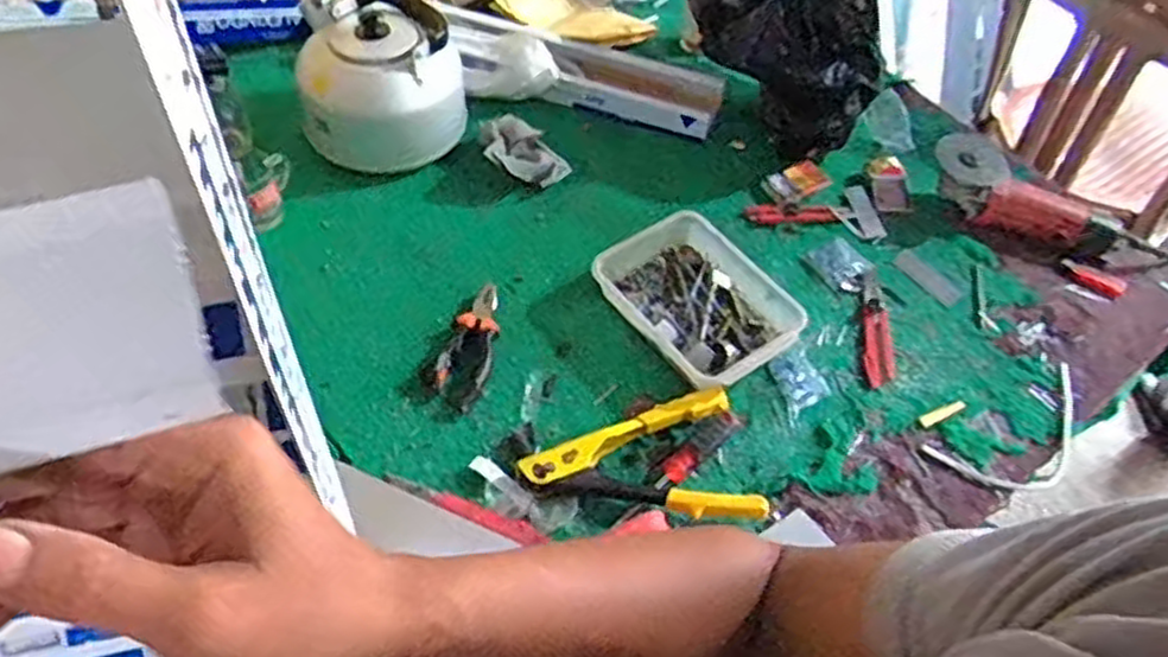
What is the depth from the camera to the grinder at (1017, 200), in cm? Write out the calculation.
Opposite edges: (950, 134), (1107, 241)
Real size across the line of sight ≈ 26.3 cm
Size in the image = √((1107 − 950)² + (241 − 134)²) = 190 px
Focal length ≈ 850 px
Depth = focal length × real size ÷ size in the image = 850 × 26.3 ÷ 190 = 117.7 cm
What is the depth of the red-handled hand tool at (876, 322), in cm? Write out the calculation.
Opposite edges: (871, 269), (881, 386)
Real size across the line of sight ≈ 14.7 cm
Size in the image = √((881 − 871)² + (386 − 269)²) = 117 px
Depth = focal length × real size ÷ size in the image = 850 × 14.7 ÷ 117 = 106.8 cm
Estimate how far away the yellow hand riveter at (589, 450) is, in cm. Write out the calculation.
Opposite edges: (520, 479), (728, 397)
Real size across the line of sight ≈ 23.5 cm
Size in the image = √((728 − 520)² + (479 − 397)²) = 224 px
Depth = focal length × real size ÷ size in the image = 850 × 23.5 ÷ 224 = 89.2 cm
